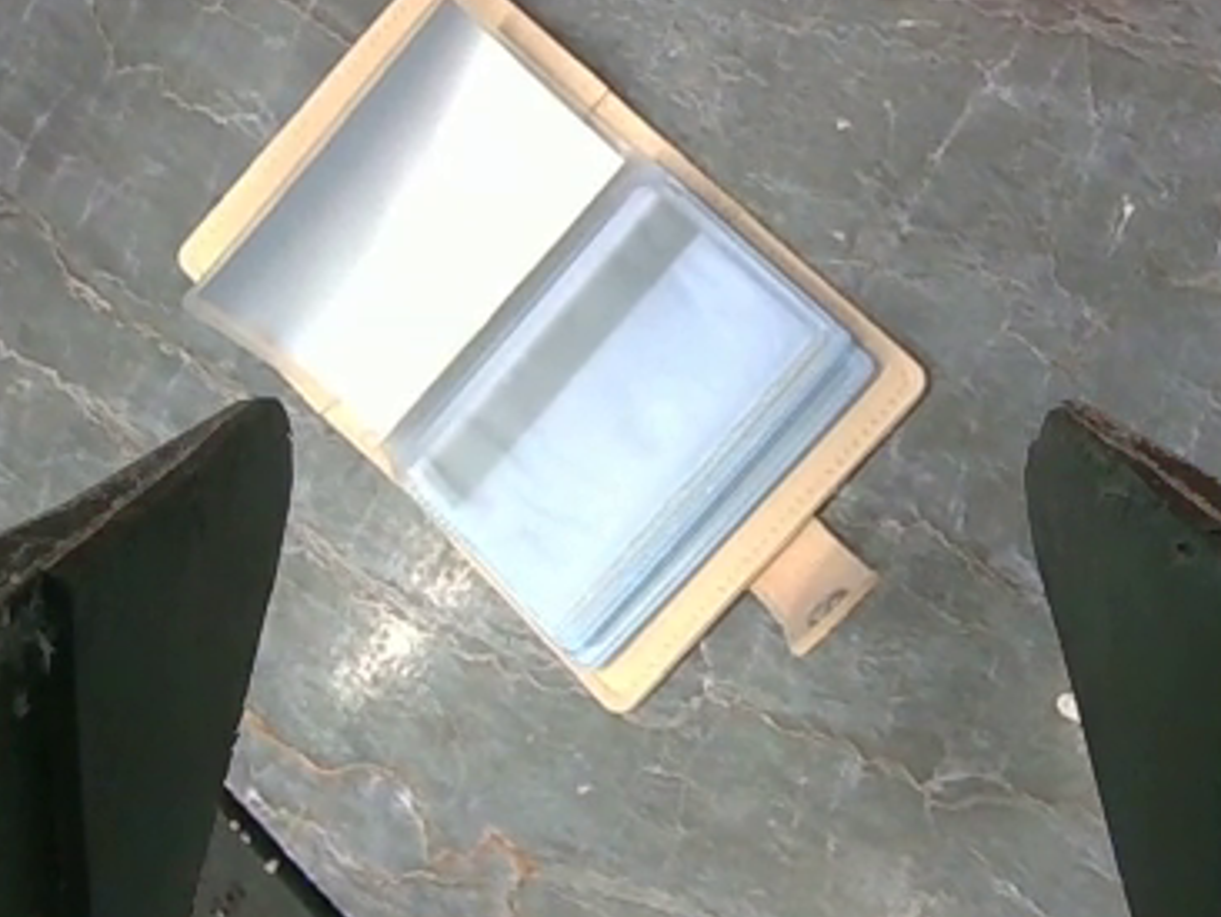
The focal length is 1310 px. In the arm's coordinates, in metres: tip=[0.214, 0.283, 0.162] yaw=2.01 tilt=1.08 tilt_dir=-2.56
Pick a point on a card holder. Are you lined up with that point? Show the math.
Card holder: at (548, 341)
Spot straight below the gripper: (817, 467)
Offset right in the picture ≈ -0.061 m
Offset up in the picture ≈ 0.030 m
Picture right, in the arm's axes = (cos(yaw), sin(yaw)) = (cos(2.01), sin(2.01)) = (-0.425, 0.905)
Picture up, in the arm's axes = (-sin(yaw), cos(yaw)) = (-0.905, -0.425)
Move = offset right × picture right + offset up × picture up = -0.061 × (-0.425, 0.905) + 0.030 × (-0.905, -0.425) = (-0.001, -0.068) m
Target = tip + move = (0.214, 0.283) + (-0.001, -0.068) = (0.213, 0.215) m
Length of the move = √((-0.001)² + (-0.068)²) = 0.068 m
Lined up (within 0.02 m)? 0.068 ≥ 0.02, so no
